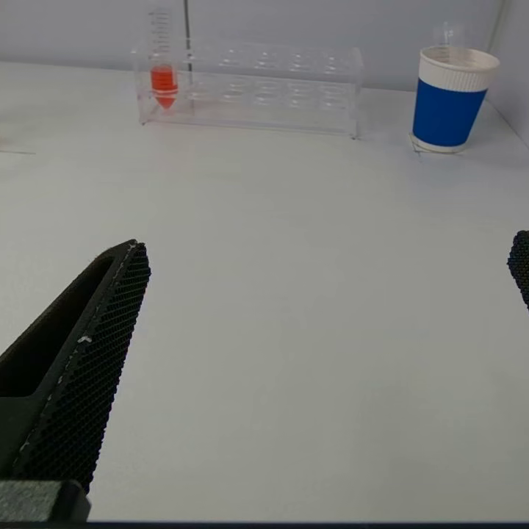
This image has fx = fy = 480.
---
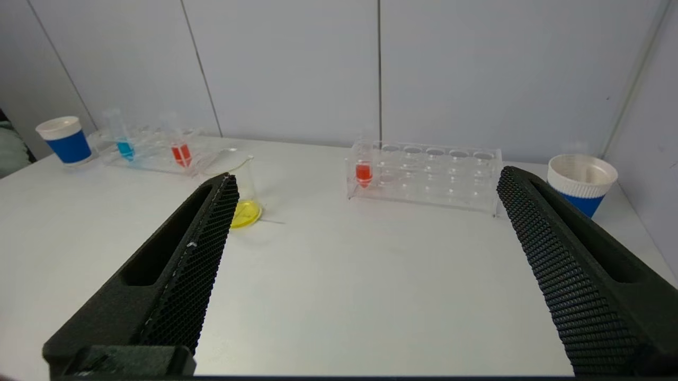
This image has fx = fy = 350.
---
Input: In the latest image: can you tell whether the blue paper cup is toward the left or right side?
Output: left
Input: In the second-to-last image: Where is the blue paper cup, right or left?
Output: right
